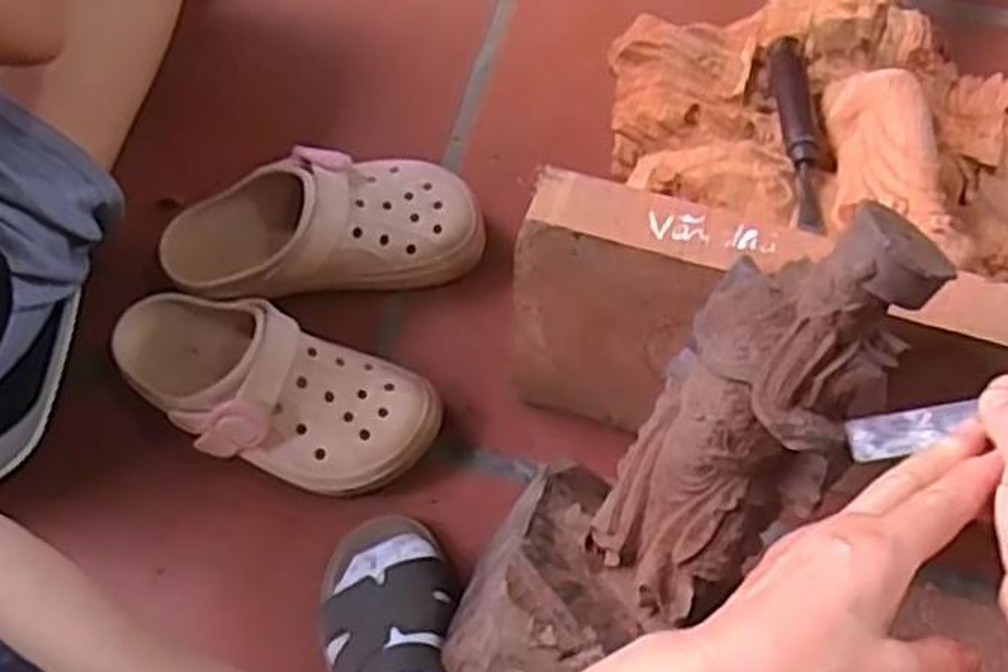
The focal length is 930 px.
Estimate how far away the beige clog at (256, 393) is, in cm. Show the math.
Endpoints: (116, 320), (414, 463)
Real size ≈ 24.2 cm
Apparent size = √((414 - 116)² + (463 - 320)²) = 331 px
Distance from the camera = focal length × real size / apparent size = 930 × 24.2 / 331 = 68.0 cm
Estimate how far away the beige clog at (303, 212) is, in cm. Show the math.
Endpoints: (159, 241), (483, 218)
Real size ≈ 25.5 cm
Apparent size = √((483 - 159)² + (241 - 218)²) = 325 px
Distance from the camera = focal length × real size / apparent size = 930 × 25.5 / 325 = 73.0 cm
